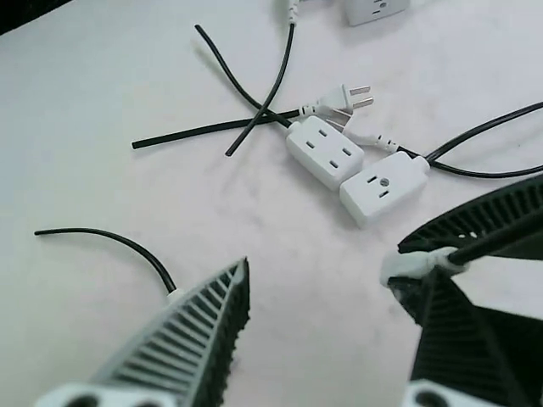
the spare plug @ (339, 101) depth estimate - 10.9 inches
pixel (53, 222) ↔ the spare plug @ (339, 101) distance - 9.0 inches
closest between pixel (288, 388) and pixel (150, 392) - Pixel (150, 392)
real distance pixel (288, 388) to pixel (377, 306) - 2.7 inches
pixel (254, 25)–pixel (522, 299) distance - 10.9 inches
